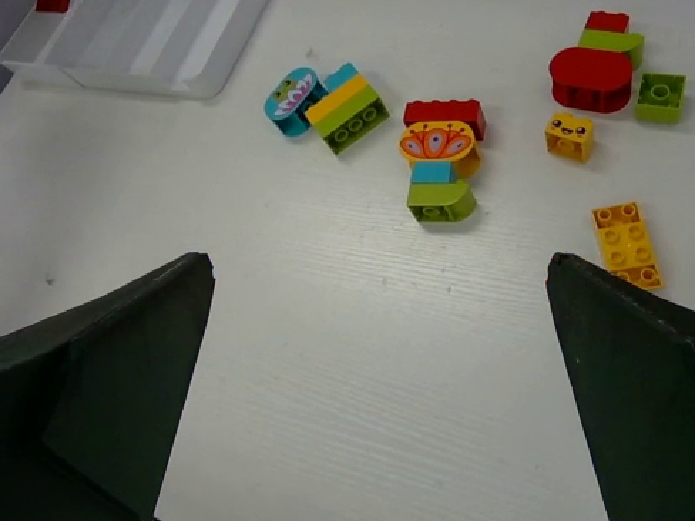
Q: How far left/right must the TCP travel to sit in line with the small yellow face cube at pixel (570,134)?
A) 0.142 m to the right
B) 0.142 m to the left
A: A
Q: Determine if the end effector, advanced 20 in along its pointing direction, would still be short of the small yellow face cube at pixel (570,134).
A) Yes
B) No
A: B
